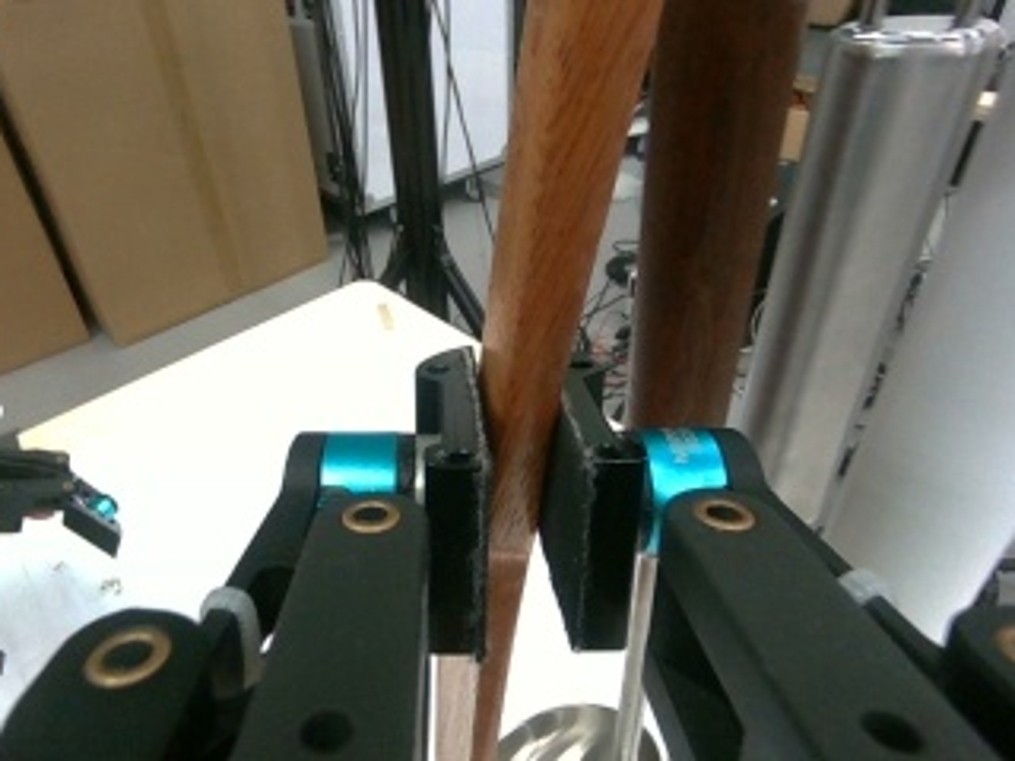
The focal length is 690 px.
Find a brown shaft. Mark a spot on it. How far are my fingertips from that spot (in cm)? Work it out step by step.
Where the fingertips would meet: pixel (486, 431), depth ≈ 11.2 cm
Brown shaft: pixel (727, 52), depth ≈ 8.3 cm
Forward = object depth − fingertip depth = 8.3 − 11.2 = -2.9 cm
Right of the fingertips ≈ 2.7 cm
Down from the fingertips ≈ -4.8 cm
Distance = √(forward² + right² + down²) = √((-2.9)² + 2.7² + (-4.8)²) = 6.2 cm
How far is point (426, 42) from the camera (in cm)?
142.6
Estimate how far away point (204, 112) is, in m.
1.936
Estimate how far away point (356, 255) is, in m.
1.571
